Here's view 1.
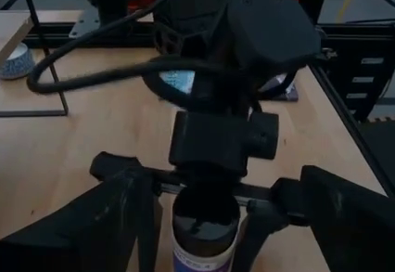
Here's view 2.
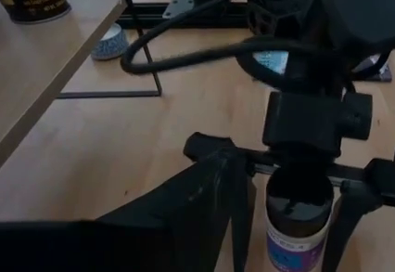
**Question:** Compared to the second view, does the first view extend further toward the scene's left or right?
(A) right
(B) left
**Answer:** A

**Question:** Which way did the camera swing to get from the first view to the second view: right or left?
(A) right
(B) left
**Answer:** B

